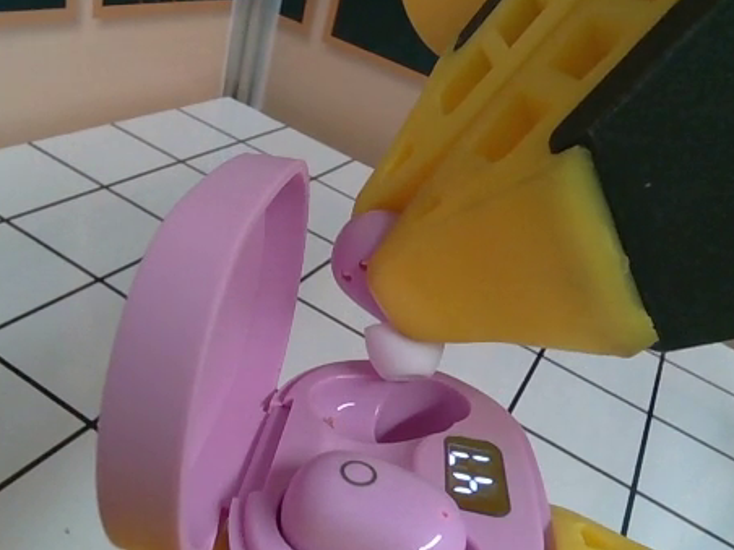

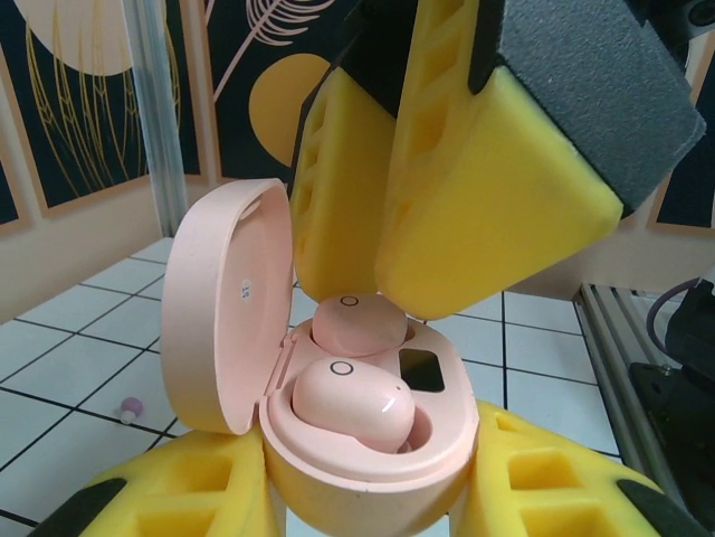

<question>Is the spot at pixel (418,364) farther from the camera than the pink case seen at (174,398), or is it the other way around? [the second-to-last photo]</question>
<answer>The spot at pixel (418,364), by depth.</answer>
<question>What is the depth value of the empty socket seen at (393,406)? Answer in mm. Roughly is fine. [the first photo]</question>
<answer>Estimated at 104 millimeters.</answer>
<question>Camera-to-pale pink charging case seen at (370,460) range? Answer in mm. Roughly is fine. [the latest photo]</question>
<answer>I'd say 65 millimeters.</answer>
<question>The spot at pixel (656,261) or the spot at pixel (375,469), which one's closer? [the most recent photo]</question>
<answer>I'd say the spot at pixel (375,469).</answer>
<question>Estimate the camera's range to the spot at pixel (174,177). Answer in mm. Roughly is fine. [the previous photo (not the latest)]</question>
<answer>Maybe 628 millimeters.</answer>
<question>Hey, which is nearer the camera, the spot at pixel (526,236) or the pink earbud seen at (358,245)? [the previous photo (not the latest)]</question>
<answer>The spot at pixel (526,236) is closer.</answer>
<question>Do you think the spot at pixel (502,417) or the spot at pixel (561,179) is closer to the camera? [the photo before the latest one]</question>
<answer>The spot at pixel (561,179).</answer>
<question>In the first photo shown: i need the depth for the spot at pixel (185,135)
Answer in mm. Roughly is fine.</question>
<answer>714 millimeters or so.</answer>
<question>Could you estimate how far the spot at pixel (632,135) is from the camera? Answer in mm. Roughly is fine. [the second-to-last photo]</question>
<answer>Around 67 millimeters.</answer>
